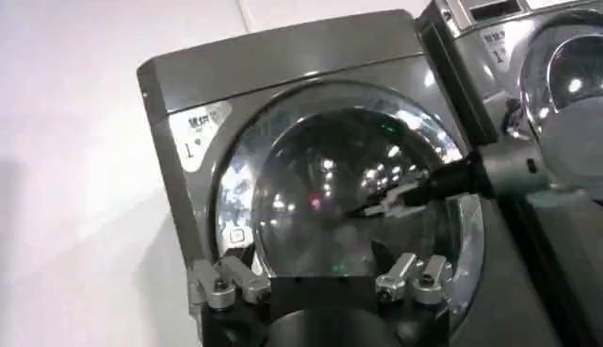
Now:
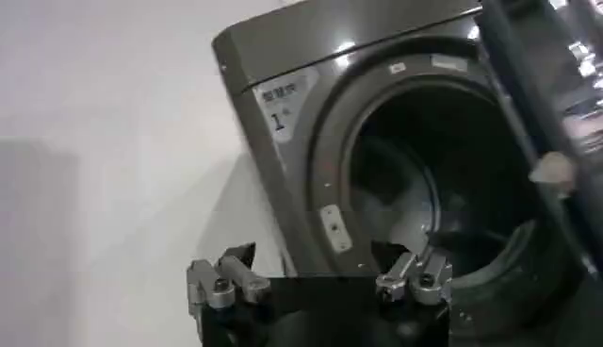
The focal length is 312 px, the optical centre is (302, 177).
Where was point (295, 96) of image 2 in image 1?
[208, 127]
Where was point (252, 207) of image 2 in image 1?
hidden
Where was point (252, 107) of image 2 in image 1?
[167, 136]
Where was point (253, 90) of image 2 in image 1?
[170, 118]
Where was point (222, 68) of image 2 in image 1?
[144, 95]
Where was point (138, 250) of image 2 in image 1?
[74, 265]
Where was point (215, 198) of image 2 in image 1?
[161, 216]
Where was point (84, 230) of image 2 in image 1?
[18, 242]
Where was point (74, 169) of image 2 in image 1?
[16, 179]
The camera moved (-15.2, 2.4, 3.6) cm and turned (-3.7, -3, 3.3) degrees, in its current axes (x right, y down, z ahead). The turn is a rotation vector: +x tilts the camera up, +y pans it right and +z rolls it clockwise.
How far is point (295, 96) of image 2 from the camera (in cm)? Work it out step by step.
In image 1: (208, 127)
Lens distortion: small
Without the rotation = (208, 127) rotated by (3.7, 3, -3.3) degrees = (221, 112)
Parallax in x = 221 - 295 = -74 px
Pixels from centre = 221 - 302 = -81 px
Depth = (focal length * move right - pixels from centre * move ahead) / parallax = (312 * (-15.2) - (-81) * 3.6) / (-74) = (-4742.4 - (-291.6)) / (-74) = -4450.8 / (-74) = 60.1 cm
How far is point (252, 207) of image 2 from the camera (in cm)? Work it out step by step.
In image 1: hidden, so can't triangulate
Estimated depth ≈ 134.8 cm
